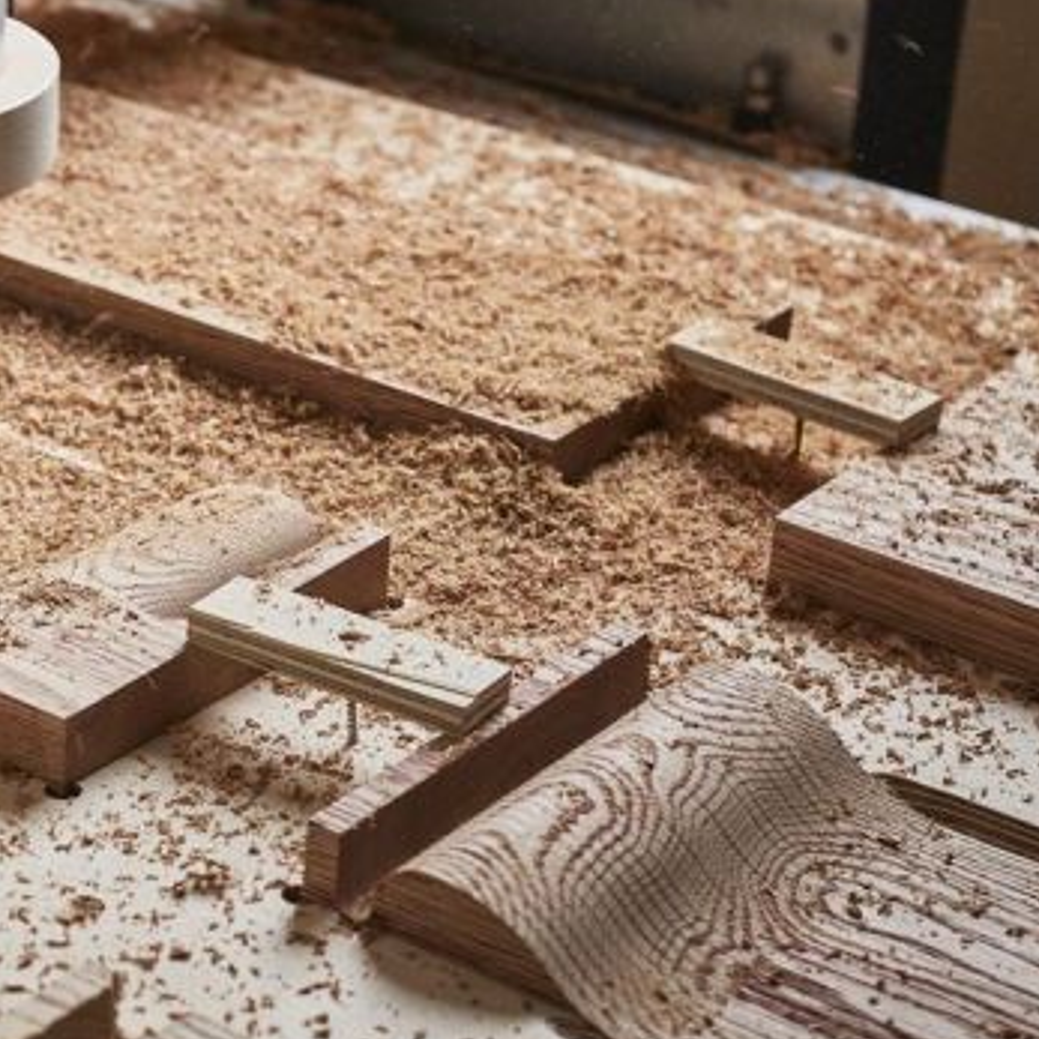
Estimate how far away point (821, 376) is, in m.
1.68
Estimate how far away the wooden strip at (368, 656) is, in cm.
148.9
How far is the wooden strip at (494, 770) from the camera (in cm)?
147.2
